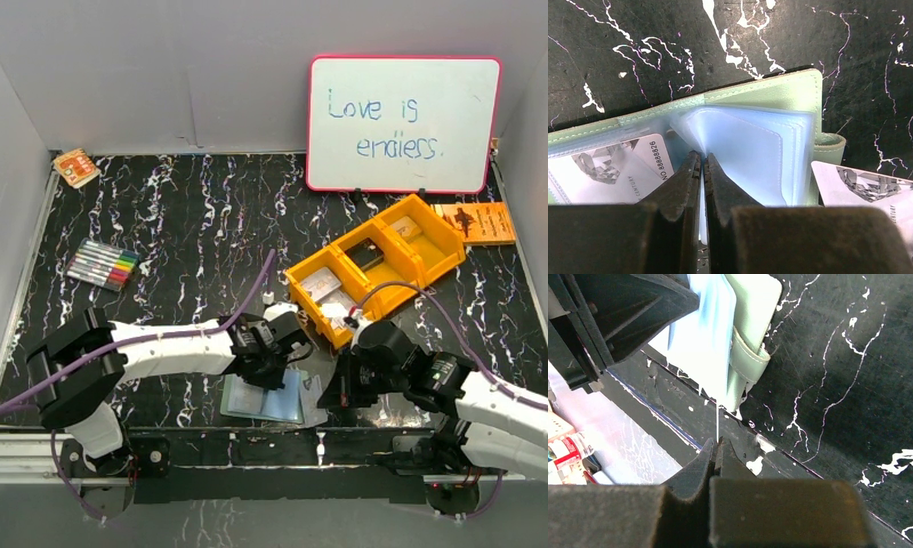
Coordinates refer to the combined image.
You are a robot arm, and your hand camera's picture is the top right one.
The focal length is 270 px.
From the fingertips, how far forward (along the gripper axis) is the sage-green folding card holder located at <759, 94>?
0.015 m
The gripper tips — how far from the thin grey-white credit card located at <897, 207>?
0.093 m
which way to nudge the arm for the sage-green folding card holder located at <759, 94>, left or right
right
